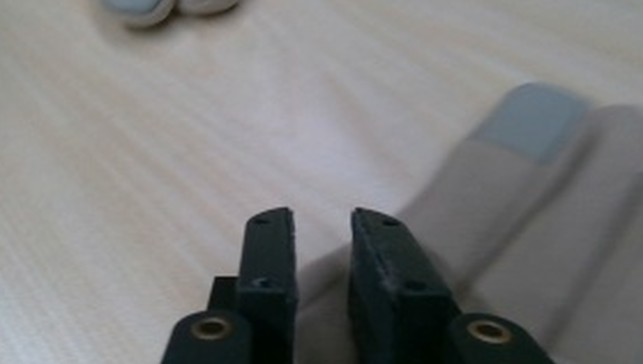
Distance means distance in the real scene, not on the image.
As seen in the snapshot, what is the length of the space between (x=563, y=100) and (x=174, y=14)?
13.0cm

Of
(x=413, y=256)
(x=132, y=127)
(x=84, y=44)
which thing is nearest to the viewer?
(x=413, y=256)

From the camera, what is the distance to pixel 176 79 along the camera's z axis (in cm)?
16.5

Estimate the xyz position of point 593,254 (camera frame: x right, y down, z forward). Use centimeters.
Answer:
(6.2, 1.7, 12.0)

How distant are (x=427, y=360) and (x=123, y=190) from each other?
0.347 ft

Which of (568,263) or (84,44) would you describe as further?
(84,44)

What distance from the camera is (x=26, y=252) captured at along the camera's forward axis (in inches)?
5.35

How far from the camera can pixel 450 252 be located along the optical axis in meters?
0.114

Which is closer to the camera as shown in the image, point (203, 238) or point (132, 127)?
point (203, 238)

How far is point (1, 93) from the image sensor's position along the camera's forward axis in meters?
0.168

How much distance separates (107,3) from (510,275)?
0.148 metres

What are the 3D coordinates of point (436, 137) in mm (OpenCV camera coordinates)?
(32, -13, 149)

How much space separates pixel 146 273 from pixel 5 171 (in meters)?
0.063

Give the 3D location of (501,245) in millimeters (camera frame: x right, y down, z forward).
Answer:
(41, 15, 118)

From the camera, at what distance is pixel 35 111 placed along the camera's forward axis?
0.533 ft

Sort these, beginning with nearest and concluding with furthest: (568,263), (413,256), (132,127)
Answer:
(413,256) < (568,263) < (132,127)

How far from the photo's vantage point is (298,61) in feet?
0.544

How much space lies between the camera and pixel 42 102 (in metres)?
0.164

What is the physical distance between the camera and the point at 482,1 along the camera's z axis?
17.5 cm

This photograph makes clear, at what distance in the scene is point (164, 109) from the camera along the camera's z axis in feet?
0.521

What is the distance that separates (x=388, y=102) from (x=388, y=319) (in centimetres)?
9.4

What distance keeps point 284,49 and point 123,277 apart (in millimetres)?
90

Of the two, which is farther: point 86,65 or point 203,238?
point 86,65
